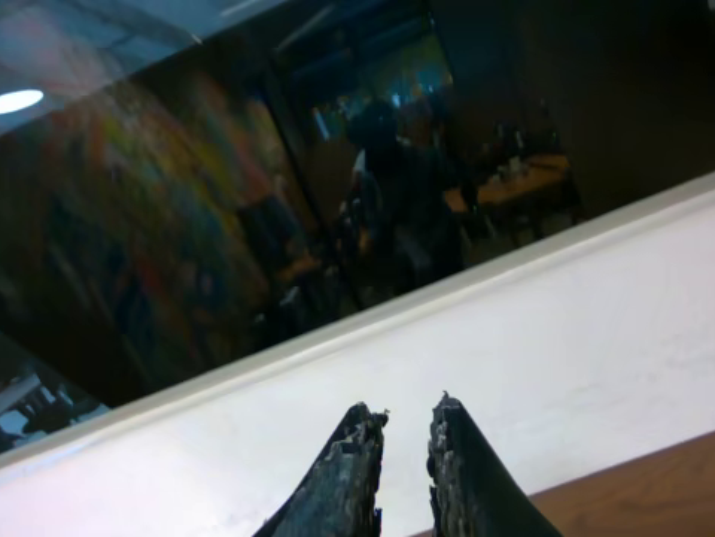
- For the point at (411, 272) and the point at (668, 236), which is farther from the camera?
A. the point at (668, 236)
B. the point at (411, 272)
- B
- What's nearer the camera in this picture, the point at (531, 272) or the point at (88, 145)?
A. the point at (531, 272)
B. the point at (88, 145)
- A
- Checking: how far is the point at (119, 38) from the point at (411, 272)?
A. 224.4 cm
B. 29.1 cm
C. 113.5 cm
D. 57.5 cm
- D
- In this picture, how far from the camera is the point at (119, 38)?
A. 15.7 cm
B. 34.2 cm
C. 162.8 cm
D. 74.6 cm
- D
